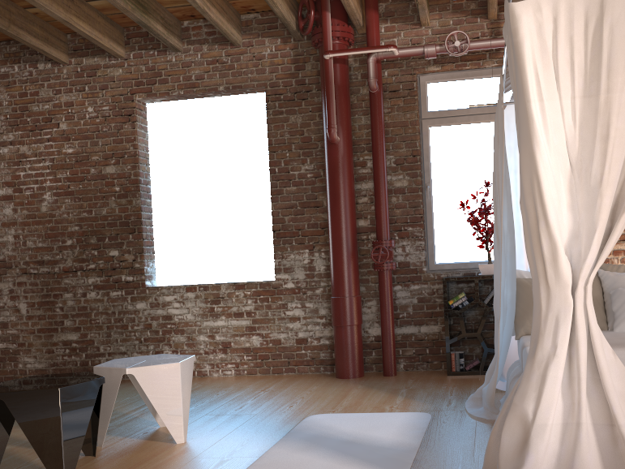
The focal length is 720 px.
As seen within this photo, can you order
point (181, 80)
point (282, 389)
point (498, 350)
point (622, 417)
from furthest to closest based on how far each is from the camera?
point (181, 80) > point (282, 389) > point (498, 350) > point (622, 417)

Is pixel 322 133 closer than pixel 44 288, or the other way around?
pixel 322 133

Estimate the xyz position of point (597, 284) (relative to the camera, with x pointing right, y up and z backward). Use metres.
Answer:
(1.91, -0.33, -4.64)

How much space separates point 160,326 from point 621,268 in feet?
14.0

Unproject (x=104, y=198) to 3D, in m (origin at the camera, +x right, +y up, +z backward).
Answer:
(-2.00, 0.34, -7.16)

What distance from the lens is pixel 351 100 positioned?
6577 mm

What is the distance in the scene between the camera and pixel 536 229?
2828mm

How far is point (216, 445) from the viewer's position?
13.9 ft

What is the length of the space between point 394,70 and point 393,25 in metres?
0.40

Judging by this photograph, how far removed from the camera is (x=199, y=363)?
688 cm

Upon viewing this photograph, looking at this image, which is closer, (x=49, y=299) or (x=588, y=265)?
(x=588, y=265)

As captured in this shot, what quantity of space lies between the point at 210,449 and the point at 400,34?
408 centimetres

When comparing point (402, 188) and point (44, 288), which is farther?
point (44, 288)

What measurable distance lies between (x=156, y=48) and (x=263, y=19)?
3.57 feet

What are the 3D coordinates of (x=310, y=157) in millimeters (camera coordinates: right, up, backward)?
(-12, 711, -6665)

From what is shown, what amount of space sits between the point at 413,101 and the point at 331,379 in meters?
2.58

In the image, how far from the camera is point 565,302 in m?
2.75

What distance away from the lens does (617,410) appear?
8.71ft

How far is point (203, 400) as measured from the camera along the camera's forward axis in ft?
18.6

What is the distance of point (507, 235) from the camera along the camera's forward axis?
4.48m

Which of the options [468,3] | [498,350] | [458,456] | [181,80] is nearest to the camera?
[458,456]

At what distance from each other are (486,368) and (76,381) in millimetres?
3533

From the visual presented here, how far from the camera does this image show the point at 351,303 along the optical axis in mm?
6231
